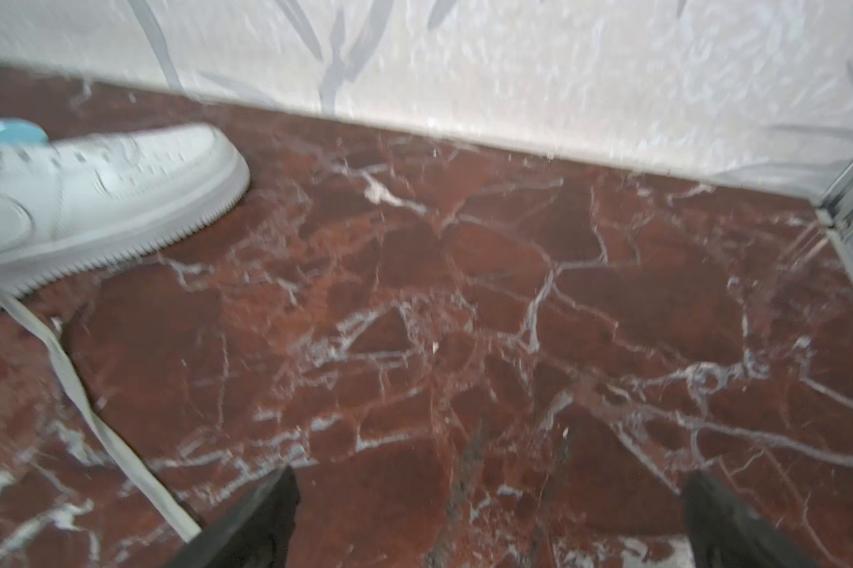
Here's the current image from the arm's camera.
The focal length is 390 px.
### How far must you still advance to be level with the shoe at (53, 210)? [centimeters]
approximately 19.2 centimeters

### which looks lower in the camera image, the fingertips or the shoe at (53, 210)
the fingertips

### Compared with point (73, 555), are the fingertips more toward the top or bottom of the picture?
top

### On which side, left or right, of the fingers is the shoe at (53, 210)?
left

